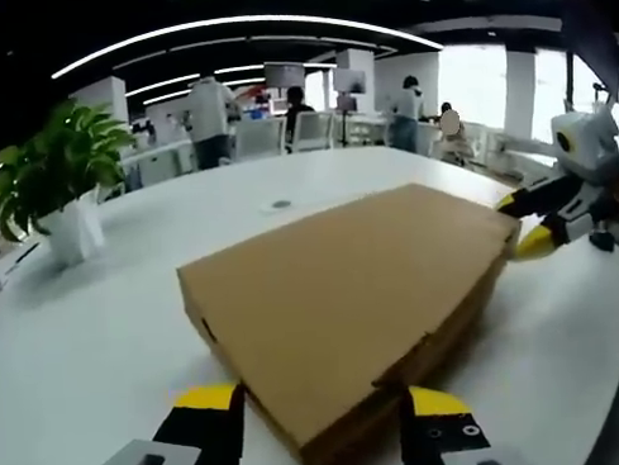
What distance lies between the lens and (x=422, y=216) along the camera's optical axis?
0.218 meters

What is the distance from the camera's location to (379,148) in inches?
44.88

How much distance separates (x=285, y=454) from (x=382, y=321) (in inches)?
4.70

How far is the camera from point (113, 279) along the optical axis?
34.6cm

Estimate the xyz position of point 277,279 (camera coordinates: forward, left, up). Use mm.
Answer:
(150, 18, -26)

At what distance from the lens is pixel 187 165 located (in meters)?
3.196

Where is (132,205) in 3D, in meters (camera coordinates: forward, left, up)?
(0.705, 0.554, 0.099)

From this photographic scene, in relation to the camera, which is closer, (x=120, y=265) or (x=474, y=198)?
(x=120, y=265)

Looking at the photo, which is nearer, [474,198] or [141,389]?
[141,389]

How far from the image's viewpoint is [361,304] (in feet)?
0.422

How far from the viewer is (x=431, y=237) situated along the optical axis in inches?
7.33

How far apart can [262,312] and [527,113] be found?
4.833m

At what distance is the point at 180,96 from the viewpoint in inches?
222.79

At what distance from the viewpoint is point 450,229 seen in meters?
0.200

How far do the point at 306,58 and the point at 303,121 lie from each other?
4725mm

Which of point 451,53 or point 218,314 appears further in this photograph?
point 451,53

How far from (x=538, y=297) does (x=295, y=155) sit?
0.970m
